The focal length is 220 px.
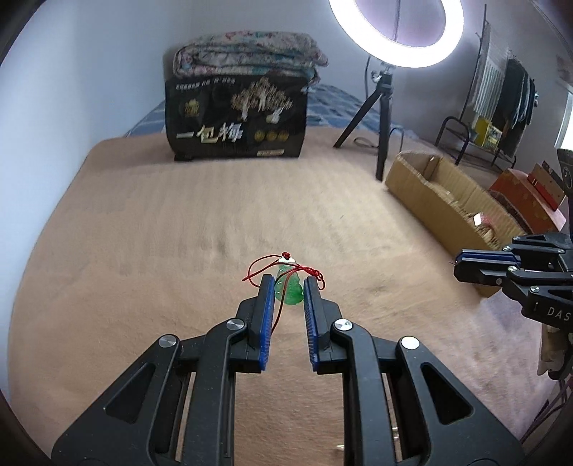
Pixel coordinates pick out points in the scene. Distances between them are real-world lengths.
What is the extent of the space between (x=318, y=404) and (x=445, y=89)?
2512 millimetres

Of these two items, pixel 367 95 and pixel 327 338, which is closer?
pixel 327 338

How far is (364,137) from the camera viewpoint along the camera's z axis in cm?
52.0

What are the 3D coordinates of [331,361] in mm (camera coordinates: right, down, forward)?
(16, 48, 68)

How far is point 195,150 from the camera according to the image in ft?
1.10

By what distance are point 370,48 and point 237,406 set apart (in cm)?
47.5

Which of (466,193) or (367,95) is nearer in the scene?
(466,193)

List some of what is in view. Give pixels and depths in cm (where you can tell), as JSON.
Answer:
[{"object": "lit ring lamp", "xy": [395, 32]}, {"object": "small translucent green pendant", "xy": [291, 289], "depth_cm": 12.0}, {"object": "black tripod", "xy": [384, 114], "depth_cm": 33.4}]

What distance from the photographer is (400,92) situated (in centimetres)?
147.8

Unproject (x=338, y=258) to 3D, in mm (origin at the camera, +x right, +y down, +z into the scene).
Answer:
(55, 34, 232)

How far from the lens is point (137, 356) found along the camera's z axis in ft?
0.43

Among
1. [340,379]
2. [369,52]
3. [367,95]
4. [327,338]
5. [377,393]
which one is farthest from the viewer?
[367,95]

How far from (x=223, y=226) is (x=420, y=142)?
27.23 inches

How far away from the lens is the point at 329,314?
0.09 meters

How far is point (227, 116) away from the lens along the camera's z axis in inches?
12.47

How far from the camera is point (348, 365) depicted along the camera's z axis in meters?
0.06

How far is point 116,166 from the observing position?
319 mm

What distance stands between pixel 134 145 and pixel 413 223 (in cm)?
55.0
